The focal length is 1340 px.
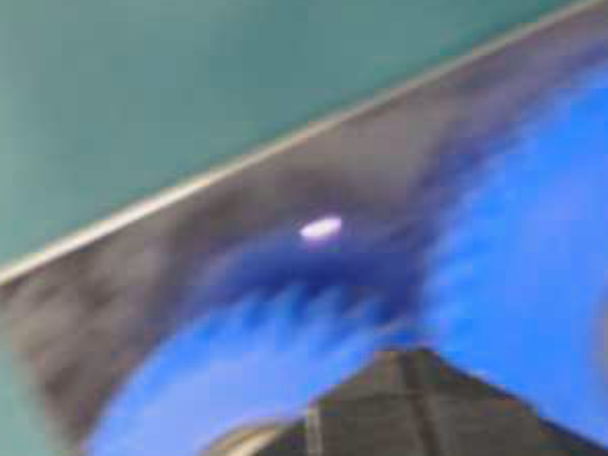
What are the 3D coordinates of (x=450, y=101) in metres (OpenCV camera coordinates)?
(0.025, -0.021, 0.228)

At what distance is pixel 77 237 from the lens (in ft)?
0.778

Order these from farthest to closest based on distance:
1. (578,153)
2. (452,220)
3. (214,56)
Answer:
1. (214,56)
2. (452,220)
3. (578,153)

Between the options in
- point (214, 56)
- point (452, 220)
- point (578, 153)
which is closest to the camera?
point (578, 153)

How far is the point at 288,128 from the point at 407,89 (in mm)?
27

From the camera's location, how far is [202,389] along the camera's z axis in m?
0.194

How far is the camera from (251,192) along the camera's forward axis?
0.764 ft

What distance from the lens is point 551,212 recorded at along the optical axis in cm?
19.0

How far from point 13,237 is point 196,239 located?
0.132 ft

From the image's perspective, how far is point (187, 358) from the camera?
0.648 ft

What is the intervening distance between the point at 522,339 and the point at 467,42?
0.066 m

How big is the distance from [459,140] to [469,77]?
1.1 centimetres

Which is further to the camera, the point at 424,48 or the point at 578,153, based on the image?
the point at 424,48

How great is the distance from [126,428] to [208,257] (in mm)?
45

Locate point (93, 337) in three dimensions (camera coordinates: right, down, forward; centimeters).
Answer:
(-3.8, 2.0, 23.9)

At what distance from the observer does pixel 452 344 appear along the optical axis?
19.5 centimetres

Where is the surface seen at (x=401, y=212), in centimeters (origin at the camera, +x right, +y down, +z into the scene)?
(1.7, -0.3, 23.1)

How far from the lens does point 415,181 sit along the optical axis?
230 millimetres

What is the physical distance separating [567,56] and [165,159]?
0.245ft

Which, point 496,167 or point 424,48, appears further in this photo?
point 424,48

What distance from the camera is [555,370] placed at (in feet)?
0.637

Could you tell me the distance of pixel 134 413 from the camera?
0.199 metres
